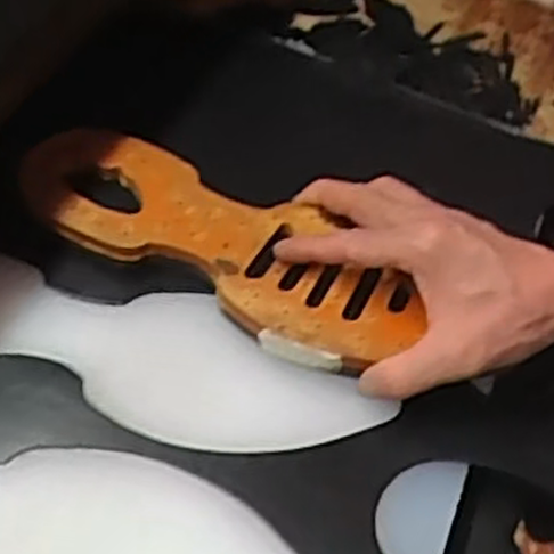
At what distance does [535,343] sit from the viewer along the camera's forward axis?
0.46 m

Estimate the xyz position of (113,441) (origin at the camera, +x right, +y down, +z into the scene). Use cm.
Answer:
(-8.2, 8.2, 45.4)

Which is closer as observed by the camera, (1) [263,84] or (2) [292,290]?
(2) [292,290]

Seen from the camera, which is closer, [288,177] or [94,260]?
[94,260]

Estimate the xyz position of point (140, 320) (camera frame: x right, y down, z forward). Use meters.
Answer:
(-0.075, 0.024, 0.502)

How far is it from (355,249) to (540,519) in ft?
0.56

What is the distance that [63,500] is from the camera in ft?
1.41

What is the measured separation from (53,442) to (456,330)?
20.6 centimetres

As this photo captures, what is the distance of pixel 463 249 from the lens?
0.46m

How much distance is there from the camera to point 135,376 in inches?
18.89

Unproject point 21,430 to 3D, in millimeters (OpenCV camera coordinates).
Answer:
(-127, 76, 450)

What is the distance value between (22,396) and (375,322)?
18.8 cm

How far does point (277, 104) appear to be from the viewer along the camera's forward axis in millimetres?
650

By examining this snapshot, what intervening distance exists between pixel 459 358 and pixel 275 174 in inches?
11.19

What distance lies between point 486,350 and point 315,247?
0.11 meters

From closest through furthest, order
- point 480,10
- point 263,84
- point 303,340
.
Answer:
point 303,340 → point 263,84 → point 480,10

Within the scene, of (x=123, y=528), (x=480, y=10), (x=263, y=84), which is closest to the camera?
(x=123, y=528)

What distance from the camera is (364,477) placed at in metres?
0.46

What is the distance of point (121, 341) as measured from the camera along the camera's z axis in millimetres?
491

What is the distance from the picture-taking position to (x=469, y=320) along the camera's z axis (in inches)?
17.77

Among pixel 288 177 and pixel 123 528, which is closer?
pixel 123 528

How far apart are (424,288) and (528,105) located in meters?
0.30

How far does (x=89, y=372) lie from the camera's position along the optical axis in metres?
0.48
